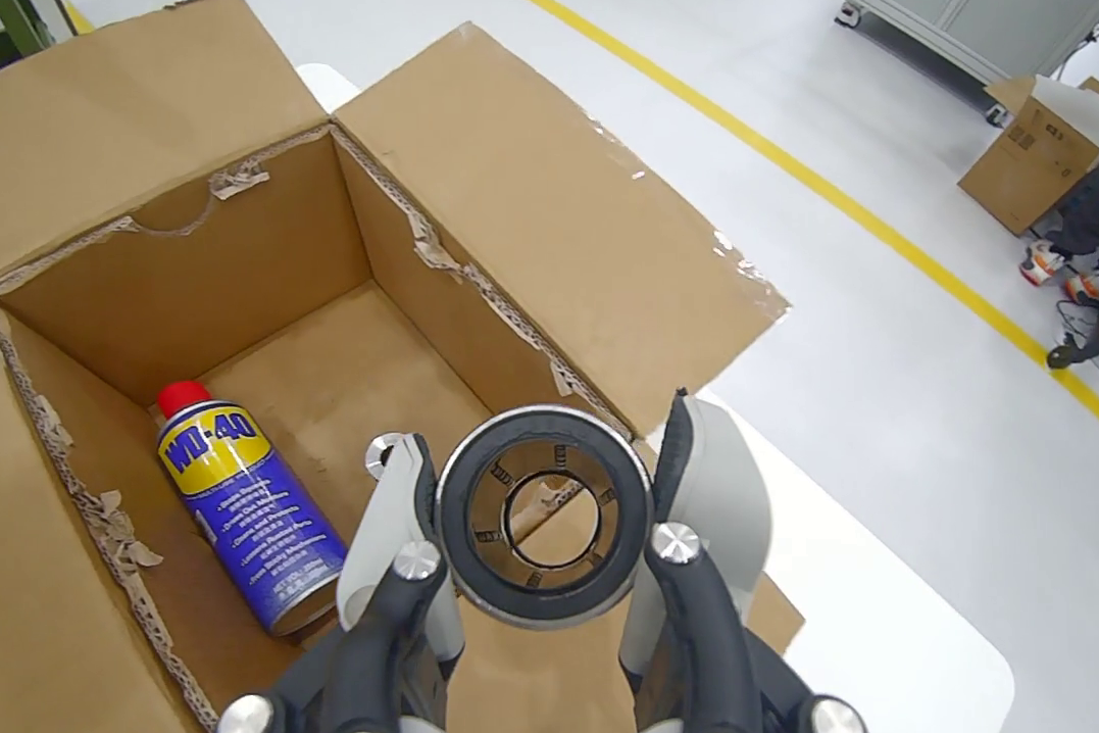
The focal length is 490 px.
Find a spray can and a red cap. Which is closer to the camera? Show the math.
Spray can: at (268, 533), depth ~ 30.2 cm
Red cap: at (183, 394), depth ~ 34.3 cm
Comparison: 30.2 < 34.3
Closer to the camera: spray can
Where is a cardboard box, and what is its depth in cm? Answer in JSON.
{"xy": [445, 252], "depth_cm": 30.8}
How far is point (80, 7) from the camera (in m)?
1.517
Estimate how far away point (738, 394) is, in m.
1.226
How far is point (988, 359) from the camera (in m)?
1.393
